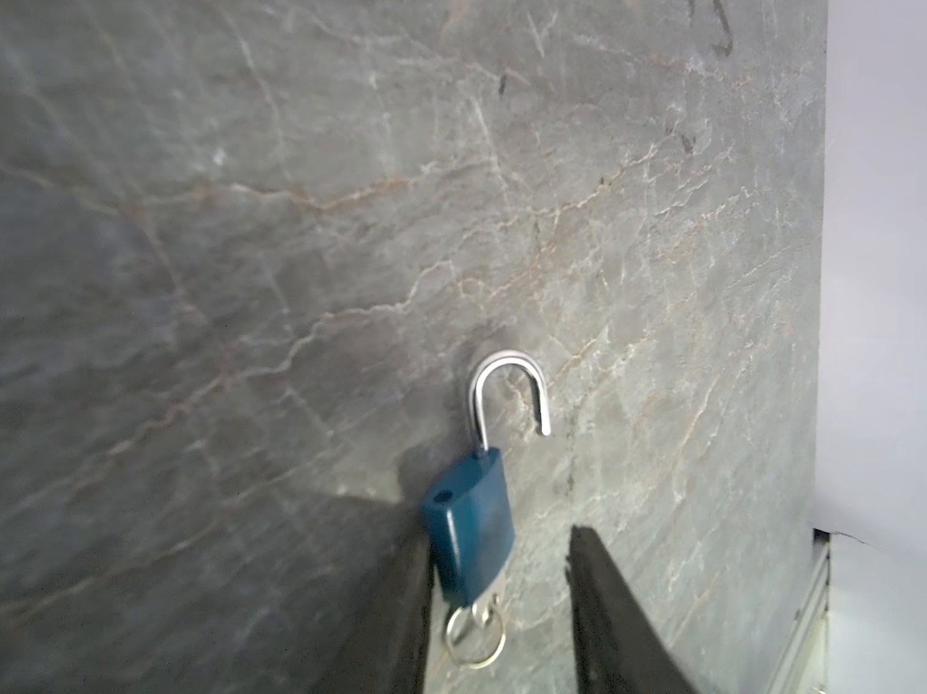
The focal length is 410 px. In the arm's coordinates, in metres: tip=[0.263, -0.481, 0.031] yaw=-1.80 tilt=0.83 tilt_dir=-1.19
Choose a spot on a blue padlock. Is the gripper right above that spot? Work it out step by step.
Blue padlock: pixel (473, 532)
Where the gripper would land: (482, 555)
Offset right in the picture ≈ -0.003 m
Offset up in the picture ≈ 0.007 m
Picture right, in the arm's axes = (cos(yaw), sin(yaw)) = (cos(-1.80), sin(-1.80)) = (-0.227, -0.974)
Picture up, in the arm's axes = (-sin(yaw), cos(yaw)) = (0.974, -0.227)
Move = offset right · picture right + offset up · picture up = -0.003 · (-0.227, -0.974) + 0.007 · (0.974, -0.227) = (0.007, 0.001) m
Goal = tip + move = (0.263, -0.481) + (0.007, 0.001) = (0.270, -0.480) m
Length of the move = √(0.007² + 0.001²) = 0.007 m
Lined up (within 0.02 m)? 0.007 < 0.02, so yes
